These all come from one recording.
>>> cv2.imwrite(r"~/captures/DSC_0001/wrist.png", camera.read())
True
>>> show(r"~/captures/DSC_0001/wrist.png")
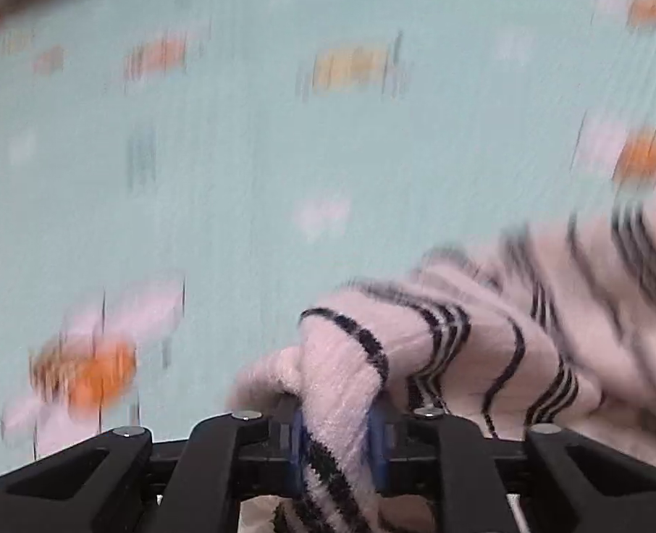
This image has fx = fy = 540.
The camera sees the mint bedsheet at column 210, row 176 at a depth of 54.3 centimeters.
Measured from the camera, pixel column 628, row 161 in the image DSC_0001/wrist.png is 44.3 centimeters away.
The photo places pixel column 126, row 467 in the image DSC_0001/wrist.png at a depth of 8.3 centimeters.
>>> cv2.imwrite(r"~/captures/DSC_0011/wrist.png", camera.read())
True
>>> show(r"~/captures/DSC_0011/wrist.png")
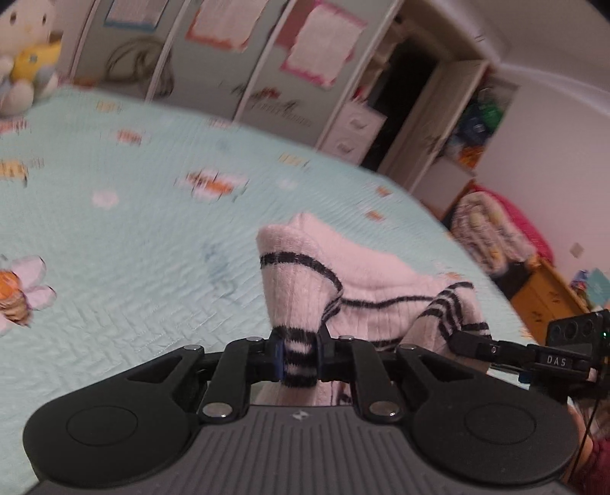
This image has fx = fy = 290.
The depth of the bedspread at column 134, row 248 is 37.6 centimeters.
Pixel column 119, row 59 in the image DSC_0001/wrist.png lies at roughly 82.6 centimeters from the camera.
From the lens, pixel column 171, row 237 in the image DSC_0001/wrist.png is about 48.9 centimeters away.
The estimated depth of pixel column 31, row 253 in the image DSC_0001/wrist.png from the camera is 51.9 centimeters.
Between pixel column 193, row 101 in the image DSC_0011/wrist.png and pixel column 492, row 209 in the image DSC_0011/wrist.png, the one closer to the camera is pixel column 492, row 209 in the image DSC_0011/wrist.png.
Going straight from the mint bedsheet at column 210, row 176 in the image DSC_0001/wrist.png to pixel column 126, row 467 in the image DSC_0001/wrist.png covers 48.4 centimeters.
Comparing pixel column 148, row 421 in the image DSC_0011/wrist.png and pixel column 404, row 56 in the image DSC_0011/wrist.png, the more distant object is pixel column 404, row 56 in the image DSC_0011/wrist.png.
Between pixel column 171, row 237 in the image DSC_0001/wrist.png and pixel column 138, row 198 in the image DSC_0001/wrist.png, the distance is 8.9 centimeters.
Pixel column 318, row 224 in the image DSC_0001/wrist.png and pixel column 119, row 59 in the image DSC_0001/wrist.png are 59.3 centimeters apart.
